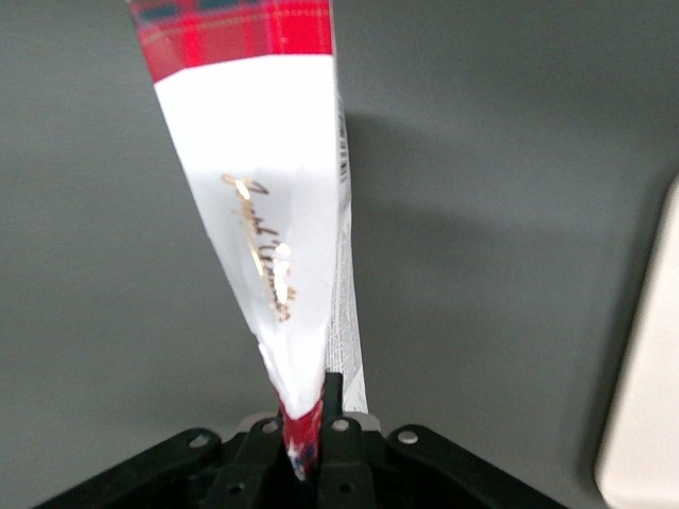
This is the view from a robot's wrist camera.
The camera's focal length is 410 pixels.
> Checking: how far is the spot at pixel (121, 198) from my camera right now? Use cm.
25.6
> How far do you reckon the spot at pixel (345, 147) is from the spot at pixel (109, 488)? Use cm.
20.1
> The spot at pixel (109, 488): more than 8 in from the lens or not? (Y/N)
N
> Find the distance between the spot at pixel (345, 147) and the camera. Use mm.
245
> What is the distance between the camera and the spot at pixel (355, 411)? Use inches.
5.5
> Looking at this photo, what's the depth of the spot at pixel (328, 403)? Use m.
0.133
